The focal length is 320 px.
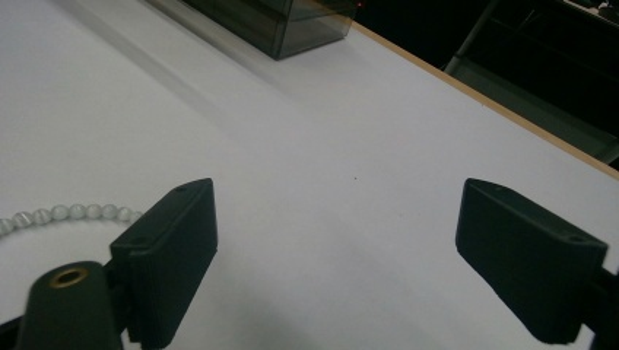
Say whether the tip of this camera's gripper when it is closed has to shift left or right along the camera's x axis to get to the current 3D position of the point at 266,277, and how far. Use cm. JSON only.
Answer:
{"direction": "left", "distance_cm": 2.7}

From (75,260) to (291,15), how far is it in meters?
0.23

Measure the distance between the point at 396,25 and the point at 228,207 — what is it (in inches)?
71.48

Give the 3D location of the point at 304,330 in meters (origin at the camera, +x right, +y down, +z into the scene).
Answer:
(-0.002, 0.062, 0.126)

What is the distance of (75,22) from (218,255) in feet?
0.71

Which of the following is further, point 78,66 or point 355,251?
point 78,66

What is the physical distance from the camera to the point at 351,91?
0.948 ft

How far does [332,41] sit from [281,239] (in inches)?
10.58

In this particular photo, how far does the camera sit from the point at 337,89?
0.28 meters

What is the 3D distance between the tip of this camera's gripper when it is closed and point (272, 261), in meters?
0.05

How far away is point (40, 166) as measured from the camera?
140 mm

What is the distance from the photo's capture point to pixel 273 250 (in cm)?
14.8

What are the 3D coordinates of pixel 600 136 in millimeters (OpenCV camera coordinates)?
(1294, -170, 1398)

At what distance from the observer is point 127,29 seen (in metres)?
0.24

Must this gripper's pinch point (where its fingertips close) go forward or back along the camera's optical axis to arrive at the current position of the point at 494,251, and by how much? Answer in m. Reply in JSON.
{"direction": "back", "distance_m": 0.028}

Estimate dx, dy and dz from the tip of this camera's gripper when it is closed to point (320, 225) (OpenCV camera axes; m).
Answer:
(-0.003, 0.020, 0.055)

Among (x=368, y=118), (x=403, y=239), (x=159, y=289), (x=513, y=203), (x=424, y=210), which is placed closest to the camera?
(x=159, y=289)

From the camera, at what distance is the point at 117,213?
5.35 inches

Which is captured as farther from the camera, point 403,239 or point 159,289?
point 403,239

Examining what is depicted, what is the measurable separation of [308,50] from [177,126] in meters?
0.18

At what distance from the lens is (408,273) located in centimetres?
16.3

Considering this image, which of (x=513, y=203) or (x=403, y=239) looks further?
(x=403, y=239)

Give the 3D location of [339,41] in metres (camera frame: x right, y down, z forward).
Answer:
(0.036, -0.156, 0.371)

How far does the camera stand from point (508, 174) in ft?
0.89

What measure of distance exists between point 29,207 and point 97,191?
0.076 feet

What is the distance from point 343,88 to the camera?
0.29 m

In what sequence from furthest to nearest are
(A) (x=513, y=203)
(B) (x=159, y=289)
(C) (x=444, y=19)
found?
(C) (x=444, y=19), (A) (x=513, y=203), (B) (x=159, y=289)
